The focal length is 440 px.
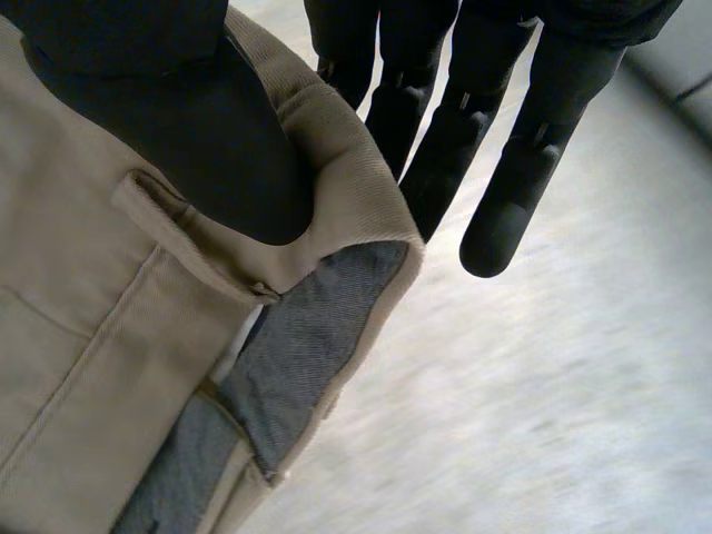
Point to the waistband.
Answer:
(335,188)

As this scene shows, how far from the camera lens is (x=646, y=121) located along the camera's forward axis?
3.409ft

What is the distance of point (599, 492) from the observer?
0.621 m

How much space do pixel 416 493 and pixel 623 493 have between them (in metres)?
0.328

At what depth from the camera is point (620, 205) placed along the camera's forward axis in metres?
0.891

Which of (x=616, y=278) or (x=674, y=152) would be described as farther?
(x=674, y=152)

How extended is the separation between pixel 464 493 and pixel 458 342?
204 mm

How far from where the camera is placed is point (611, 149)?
3.142 feet

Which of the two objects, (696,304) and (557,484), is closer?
(557,484)

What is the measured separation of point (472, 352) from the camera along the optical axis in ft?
2.159

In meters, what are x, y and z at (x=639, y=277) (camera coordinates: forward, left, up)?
(0.820, -0.541, -0.027)

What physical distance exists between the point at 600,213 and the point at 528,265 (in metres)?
0.240

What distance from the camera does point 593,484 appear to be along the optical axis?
2.047 feet

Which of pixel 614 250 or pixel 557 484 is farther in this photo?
pixel 614 250

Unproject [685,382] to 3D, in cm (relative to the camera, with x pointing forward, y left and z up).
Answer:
(75.0, -57.7, -20.6)

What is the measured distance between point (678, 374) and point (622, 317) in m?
0.132

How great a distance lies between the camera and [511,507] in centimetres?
57.5

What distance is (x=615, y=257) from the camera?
82.5 cm
